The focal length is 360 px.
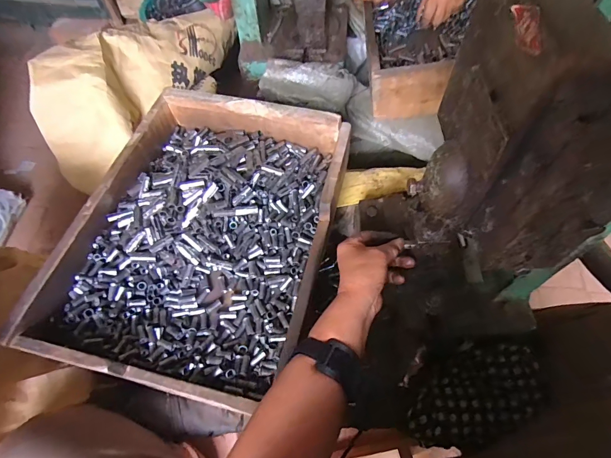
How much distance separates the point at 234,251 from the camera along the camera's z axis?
56.1cm

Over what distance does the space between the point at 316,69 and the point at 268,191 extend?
10.78 inches

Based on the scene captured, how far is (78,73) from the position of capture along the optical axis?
2.386 ft

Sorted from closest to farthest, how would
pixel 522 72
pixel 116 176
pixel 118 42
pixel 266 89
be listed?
pixel 522 72 < pixel 116 176 < pixel 266 89 < pixel 118 42

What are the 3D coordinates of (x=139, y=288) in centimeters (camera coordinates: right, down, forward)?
(-24.2, 8.7, 51.7)

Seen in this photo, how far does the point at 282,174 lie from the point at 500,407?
456mm

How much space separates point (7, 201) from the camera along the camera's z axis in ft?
3.313

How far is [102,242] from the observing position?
530 millimetres

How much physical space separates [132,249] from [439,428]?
48.6cm

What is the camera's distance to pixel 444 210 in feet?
1.174

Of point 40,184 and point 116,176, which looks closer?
point 116,176

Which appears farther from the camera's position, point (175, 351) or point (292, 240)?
point (292, 240)

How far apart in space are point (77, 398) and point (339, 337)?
0.403 m

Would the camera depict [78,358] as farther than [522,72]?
Yes

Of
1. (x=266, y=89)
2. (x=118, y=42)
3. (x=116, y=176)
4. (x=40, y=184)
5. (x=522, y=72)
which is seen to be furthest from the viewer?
(x=40, y=184)

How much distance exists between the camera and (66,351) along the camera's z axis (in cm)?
43.5

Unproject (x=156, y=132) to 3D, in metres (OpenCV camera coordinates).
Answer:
(-0.255, -0.165, 0.608)

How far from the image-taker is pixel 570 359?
1.621ft

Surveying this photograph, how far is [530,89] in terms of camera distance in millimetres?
228

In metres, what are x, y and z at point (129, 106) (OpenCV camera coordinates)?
(-0.388, -0.269, 0.779)

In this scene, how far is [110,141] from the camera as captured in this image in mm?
735

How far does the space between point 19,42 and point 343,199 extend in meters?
1.532

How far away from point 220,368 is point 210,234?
0.201 m
